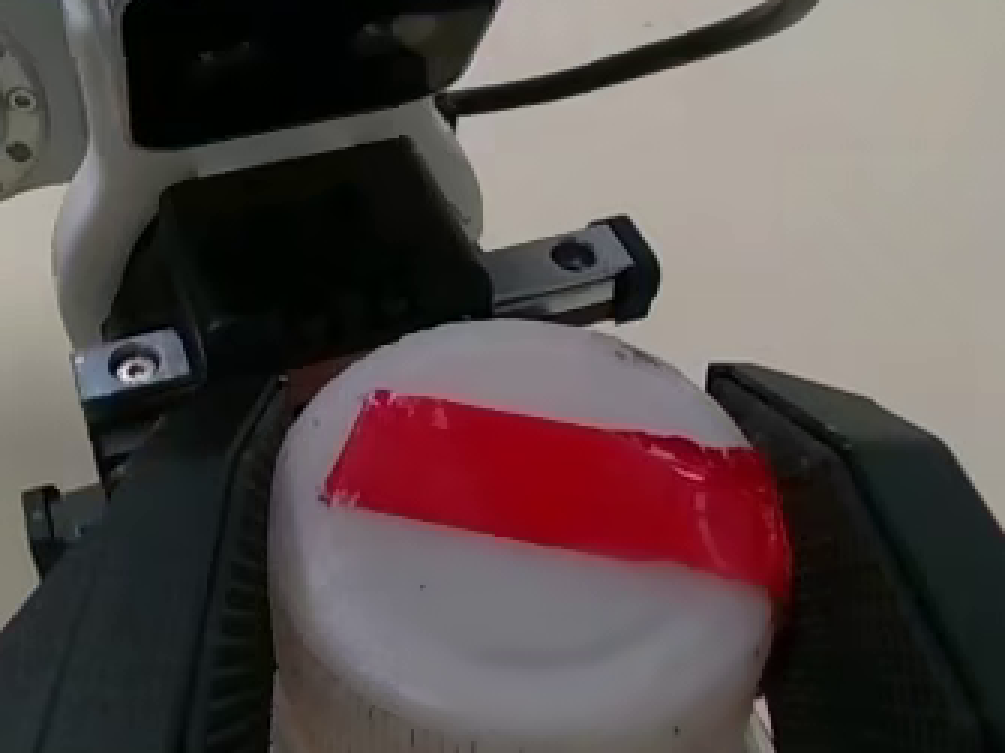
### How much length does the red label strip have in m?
0.03

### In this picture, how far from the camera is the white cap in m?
0.07

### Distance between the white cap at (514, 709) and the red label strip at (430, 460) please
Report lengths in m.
0.02

